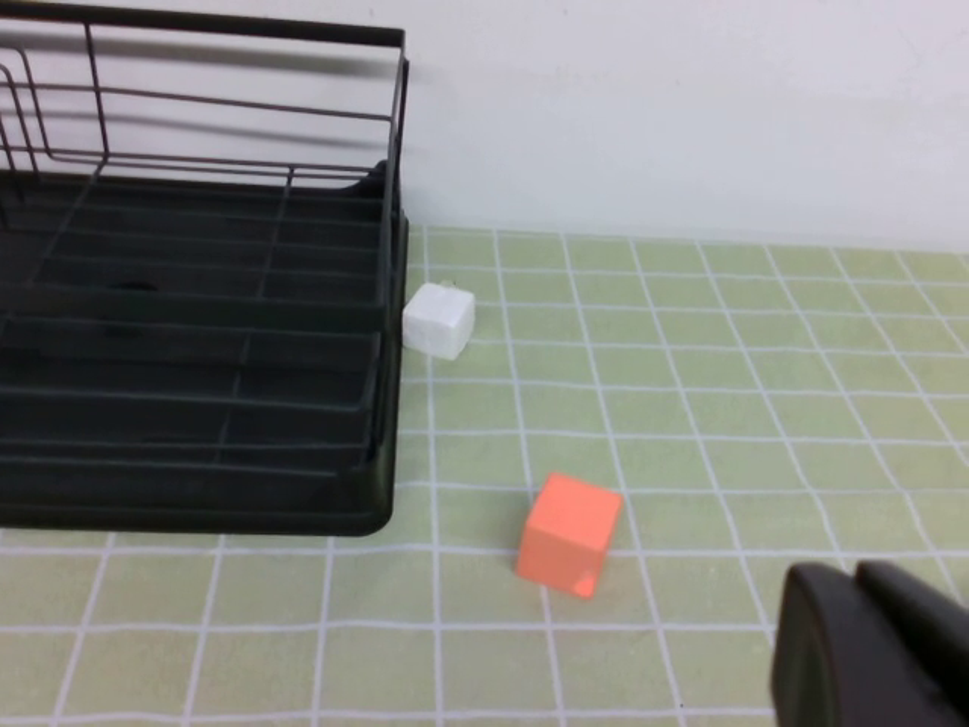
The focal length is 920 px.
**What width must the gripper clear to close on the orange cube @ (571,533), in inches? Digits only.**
1.4

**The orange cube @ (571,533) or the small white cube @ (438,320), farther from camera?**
small white cube

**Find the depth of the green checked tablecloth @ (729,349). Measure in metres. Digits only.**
0.540

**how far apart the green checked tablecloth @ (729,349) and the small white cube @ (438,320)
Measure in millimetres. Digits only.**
174

